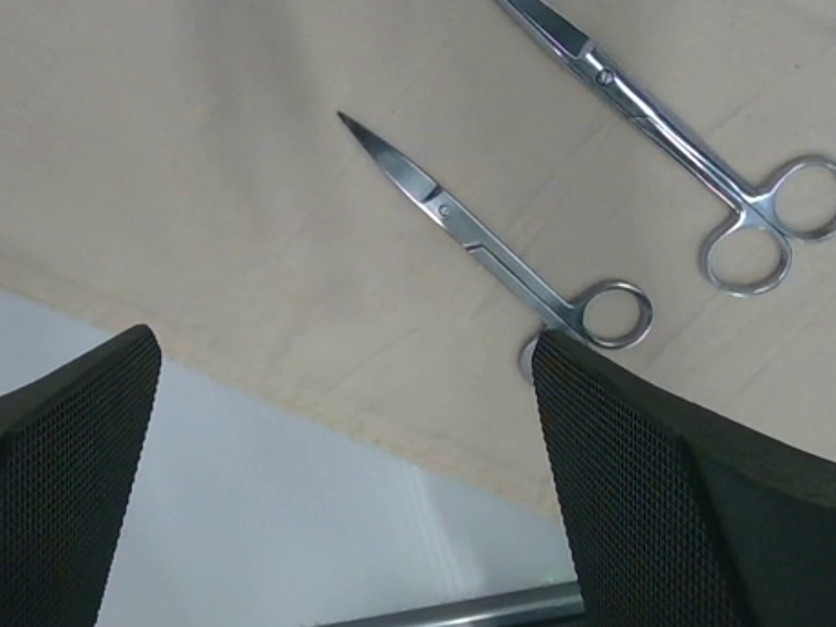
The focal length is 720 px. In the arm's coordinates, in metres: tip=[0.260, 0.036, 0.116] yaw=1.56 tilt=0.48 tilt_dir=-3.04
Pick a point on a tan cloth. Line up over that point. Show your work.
Tan cloth: pixel (63, 39)
Spot straight below the gripper: (364, 195)
Gap right in the picture ≈ -0.095 m
Gap up in the picture ≈ 0.050 m
Picture right, in the arm's axes = (cos(yaw), sin(yaw)) = (cos(1.56), sin(1.56)) = (0.011, 1.000)
Picture up, in the arm's axes = (-sin(yaw), cos(yaw)) = (-1.000, 0.011)
Move = gap right * picture right + gap up * picture up = -0.095 * (0.011, 1.000) + 0.050 * (-1.000, 0.011) = (-0.051, -0.094) m
Goal = tip + move = (0.260, 0.036) + (-0.051, -0.094) = (0.209, -0.058) m
Length of the move = sqrt((-0.051)^2 + (-0.094)^2) = 0.107 m
Lined up to begin with (within 0.02 m)? 0.107 >= 0.02, so no
